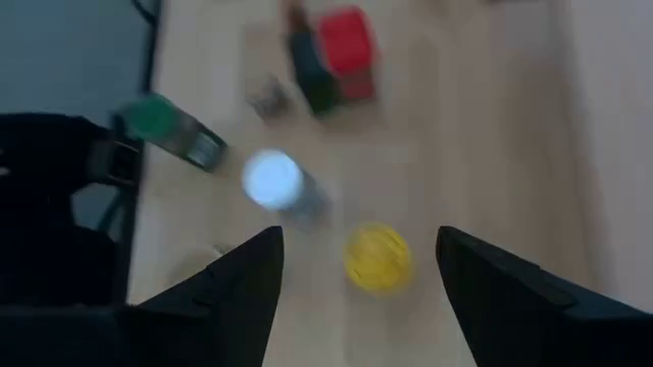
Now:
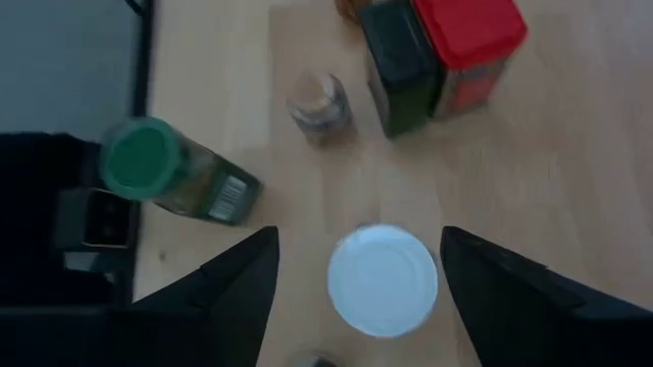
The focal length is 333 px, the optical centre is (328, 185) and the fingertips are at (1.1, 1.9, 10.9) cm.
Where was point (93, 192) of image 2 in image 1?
[116, 144]
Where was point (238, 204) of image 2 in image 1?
[209, 155]
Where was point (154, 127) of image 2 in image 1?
[159, 99]
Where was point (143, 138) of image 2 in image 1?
[151, 104]
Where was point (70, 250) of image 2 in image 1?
[95, 181]
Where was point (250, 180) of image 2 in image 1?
[218, 141]
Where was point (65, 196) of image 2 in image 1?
[97, 144]
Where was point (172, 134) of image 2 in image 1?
[170, 104]
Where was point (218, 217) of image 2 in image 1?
[197, 161]
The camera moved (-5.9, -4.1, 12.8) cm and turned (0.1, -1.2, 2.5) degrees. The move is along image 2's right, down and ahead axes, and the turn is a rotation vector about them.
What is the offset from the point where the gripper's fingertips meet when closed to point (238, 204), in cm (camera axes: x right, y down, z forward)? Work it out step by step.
In image 1: (209, 155)
Lens distortion: small
Corrected for the turn = (209, 155) rotated by (-0.1, 1.2, -2.5) degrees = (216, 161)
Parallax in y = 161 - 204 = -43 px
Pixels from centre = 161 - 185 = -24 px
Depth = (focal length × move down - pixels from centre × move ahead) / parallax = (333 × (-4.1) - (-24) × 12.8) / (-43) = (-1365.3 - (-307.2)) / (-43) = -1058.1 / (-43) = 24.6 cm
Right of the camera = (x - centre x) × depth / focal length = (238 - 328) × 24.6 / 333 = -6.6 cm
Down from the camera = (y - centre y) × depth / focal length = (204 - 185) × 24.6 / 333 = 1.4 cm
From the fingertips = (right, down, depth) - fingertips = (-6.6, 1.4, 24.6) - (1.1, 1.9, 10.9) = (-7.7, -0.5, 13.7) cm
Between the fingers? no
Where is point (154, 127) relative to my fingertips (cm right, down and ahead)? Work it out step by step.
In image 1: (159, 99)
Lens distortion: small, but the parallax is too slight for a reliable depth
Depth ≈ 17.0 cm
Right of the camera = (x - centre x) × depth / focal length = (154 - 328) × 17.0 / 333 = -8.9 cm
Down from the camera = (y - centre y) × depth / focal length = (127 - 185) × 17.0 / 333 = -3.0 cm
From the fingertips = (right, down, depth) - fingertips = (-8.9, -3.0, 17.0) - (1.1, 1.9, 10.9) = (-10.0, -4.9, 6.1) cm
Between the fingers? no
